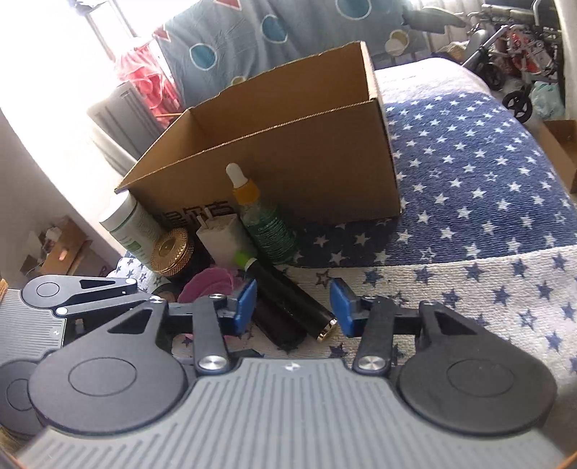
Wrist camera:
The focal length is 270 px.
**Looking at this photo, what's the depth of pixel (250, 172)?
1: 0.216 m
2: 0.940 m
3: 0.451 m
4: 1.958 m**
1

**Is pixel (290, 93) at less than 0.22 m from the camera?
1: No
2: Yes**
1

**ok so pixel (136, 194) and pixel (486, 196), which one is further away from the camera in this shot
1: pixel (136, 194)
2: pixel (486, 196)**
1

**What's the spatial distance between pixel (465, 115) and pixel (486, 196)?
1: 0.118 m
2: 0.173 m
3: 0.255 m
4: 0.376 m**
2

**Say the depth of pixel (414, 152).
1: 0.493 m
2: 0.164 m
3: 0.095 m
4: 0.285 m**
4

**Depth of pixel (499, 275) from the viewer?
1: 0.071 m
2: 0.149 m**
2

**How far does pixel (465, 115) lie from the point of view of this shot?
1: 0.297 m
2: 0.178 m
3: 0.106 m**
1

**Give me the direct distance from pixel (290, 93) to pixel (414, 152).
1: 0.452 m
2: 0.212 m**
2

